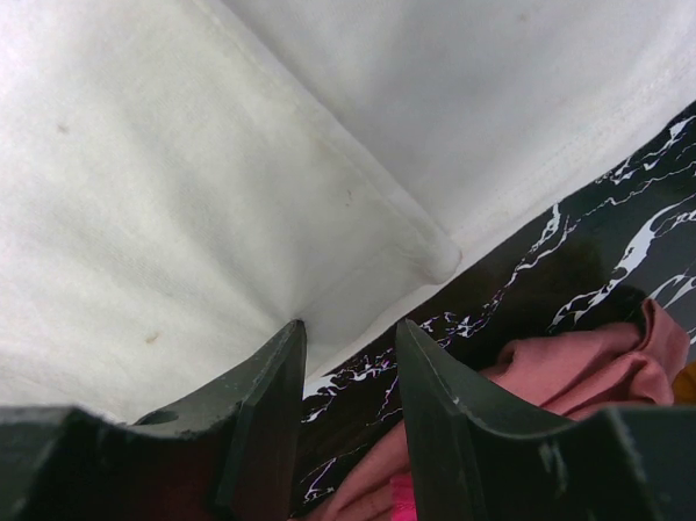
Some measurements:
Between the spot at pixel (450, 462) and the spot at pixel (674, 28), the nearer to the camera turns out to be the spot at pixel (450, 462).
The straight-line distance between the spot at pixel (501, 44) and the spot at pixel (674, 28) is 5.6cm.
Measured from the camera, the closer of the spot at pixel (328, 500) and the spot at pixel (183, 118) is the spot at pixel (183, 118).
